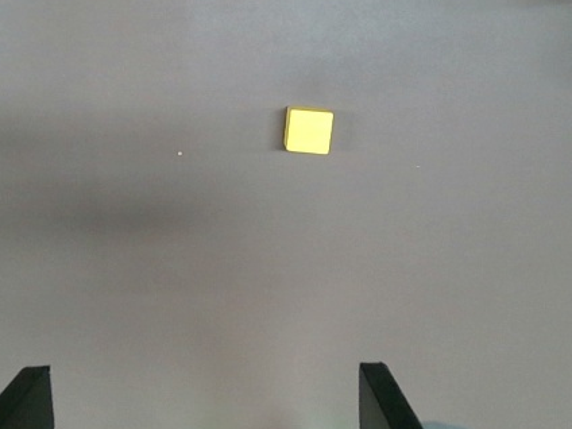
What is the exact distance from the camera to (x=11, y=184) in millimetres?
655

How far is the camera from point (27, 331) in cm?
72.0

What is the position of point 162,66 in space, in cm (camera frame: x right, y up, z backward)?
(-15.2, 18.2, -62.4)

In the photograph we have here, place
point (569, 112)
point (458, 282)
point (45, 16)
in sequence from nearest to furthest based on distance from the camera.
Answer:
point (45, 16), point (569, 112), point (458, 282)

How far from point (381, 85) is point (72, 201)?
42.4 centimetres

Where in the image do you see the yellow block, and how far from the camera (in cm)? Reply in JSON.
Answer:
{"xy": [309, 130], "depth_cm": 61.1}

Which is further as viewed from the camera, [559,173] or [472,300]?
[472,300]

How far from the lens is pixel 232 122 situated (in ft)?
2.133

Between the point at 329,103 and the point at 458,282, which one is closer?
the point at 329,103

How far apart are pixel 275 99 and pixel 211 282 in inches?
10.30

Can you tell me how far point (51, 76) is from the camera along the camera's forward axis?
617mm

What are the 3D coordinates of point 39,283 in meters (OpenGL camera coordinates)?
(-0.340, -0.096, -0.699)

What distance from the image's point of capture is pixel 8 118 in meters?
0.629

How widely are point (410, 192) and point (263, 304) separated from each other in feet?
0.813

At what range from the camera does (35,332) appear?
0.721m

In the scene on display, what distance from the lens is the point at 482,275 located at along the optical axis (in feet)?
2.403

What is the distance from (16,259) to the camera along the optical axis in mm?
687

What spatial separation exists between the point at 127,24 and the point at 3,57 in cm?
16.2
